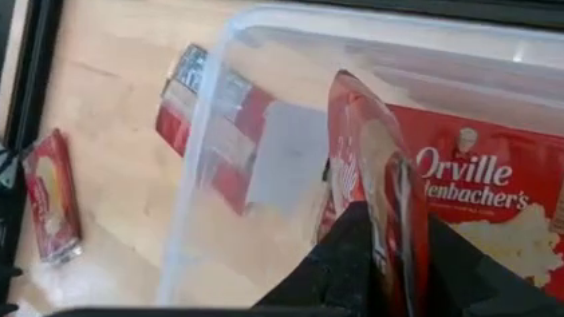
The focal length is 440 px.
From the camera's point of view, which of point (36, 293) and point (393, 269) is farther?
point (36, 293)

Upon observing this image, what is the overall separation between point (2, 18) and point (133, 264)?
3.321m

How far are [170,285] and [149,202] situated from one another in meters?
0.291

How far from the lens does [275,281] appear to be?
0.379 m

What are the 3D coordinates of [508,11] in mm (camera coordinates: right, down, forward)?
(137, -89, 245)

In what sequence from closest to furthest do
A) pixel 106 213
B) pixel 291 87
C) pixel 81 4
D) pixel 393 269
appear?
pixel 393 269, pixel 291 87, pixel 106 213, pixel 81 4

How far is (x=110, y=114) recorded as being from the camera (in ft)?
1.870

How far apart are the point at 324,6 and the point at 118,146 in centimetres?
32.9

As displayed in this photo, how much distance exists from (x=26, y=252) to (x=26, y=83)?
259 millimetres

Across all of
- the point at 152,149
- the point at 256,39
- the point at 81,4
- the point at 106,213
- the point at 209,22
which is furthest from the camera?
the point at 81,4

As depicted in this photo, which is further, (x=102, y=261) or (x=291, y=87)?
(x=102, y=261)

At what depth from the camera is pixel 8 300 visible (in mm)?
746

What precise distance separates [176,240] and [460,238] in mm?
175

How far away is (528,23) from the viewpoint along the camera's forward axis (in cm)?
23.9

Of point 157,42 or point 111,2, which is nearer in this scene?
point 157,42

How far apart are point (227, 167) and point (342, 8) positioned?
0.176 meters

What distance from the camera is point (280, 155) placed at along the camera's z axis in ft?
1.228

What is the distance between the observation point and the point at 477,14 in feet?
0.849

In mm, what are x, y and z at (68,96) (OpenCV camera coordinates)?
(-299, -88, 647)

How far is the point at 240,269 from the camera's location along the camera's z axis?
16.00 inches

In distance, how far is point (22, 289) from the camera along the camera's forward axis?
714 millimetres

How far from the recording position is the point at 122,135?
549 millimetres

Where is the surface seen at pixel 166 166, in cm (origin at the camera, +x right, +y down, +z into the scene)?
(-12.3, 0.8, 48.8)
